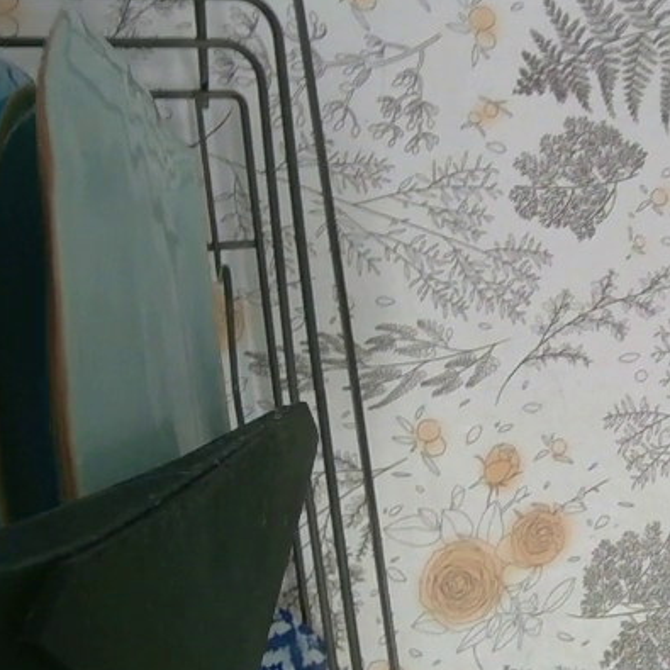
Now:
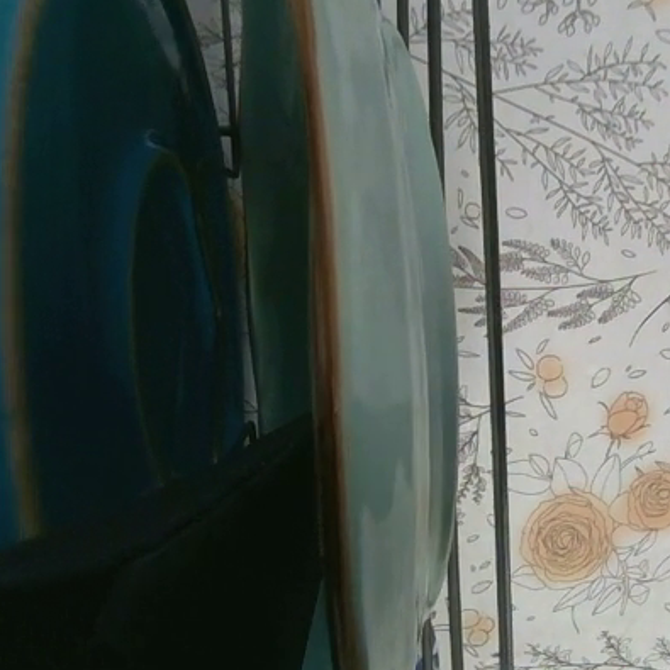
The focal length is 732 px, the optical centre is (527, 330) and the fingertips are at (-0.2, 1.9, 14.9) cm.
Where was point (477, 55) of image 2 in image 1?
[327, 172]
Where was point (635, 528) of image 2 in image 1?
[521, 566]
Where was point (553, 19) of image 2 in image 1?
[400, 141]
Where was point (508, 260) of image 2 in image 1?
[381, 341]
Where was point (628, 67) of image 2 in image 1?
[467, 174]
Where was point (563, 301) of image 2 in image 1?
[434, 371]
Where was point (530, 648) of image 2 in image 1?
out of view
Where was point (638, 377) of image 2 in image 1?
[507, 430]
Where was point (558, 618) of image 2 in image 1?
[462, 658]
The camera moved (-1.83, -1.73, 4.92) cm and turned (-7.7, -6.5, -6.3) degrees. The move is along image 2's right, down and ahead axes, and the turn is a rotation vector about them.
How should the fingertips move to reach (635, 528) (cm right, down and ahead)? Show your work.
In image 1: (521, 566)
Lens distortion: small
Without the rotation = (521, 566) rotated by (7.7, 6.5, 6.3) degrees = (583, 465)
Shift in y = 465 − 528 = -63 px
Pixels from centre = 465 − 330 = 135 px
Depth = (focal length × move down − pixels from centre × move ahead) / shift = (732 × (-1.73) − 135 × 4.92) / (-63) = (-1266.36 − 664.2) / (-63) = -1930.56 / (-63) = 30.6 cm
Right of the camera = (x − centre x) × depth / focal length = (635 − 527) × 30.6 / 732 = 4.5 cm
Down from the camera = (y − centre y) × depth / focal length = (528 − 330) × 30.6 / 732 = 8.3 cm
From the fingertips = (right, down, depth) − fingertips = (4.5, 8.3, 30.6) − (-0.2, 1.9, 14.9) = (4.7, 6.4, 15.7) cm
Would the fingertips close on that exact spot? no
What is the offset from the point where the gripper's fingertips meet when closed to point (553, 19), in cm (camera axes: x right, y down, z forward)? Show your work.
In image 1: (400, 141)
Lens distortion: small
Without the rotation = (400, 141) rotated by (7.7, 6.5, 6.3) degrees = (508, 26)
Shift in x = 508 − 553 = -45 px
Pixels from centre = 508 − 527 = -19 px
Depth = (focal length × move right − pixels from centre × move ahead) / shift = (732 × (-1.83) − (-19) × 4.92) / (-45) = (-1339.56 − (-93.48)) / (-45) = -1246.08 / (-45) = 27.7 cm
Right of the camera = (x − centre x) × depth / focal length = (553 − 527) × 27.7 / 732 = 1.0 cm
Down from the camera = (y − centre y) × depth / focal length = (19 − 330) × 27.7 / 732 = -11.8 cm
From the fingertips = (right, down, depth) − fingertips = (1.0, -11.8, 27.7) − (-0.2, 1.9, 14.9) = (1.2, -13.7, 12.8) cm
Would the fingertips close on that exact spot? no
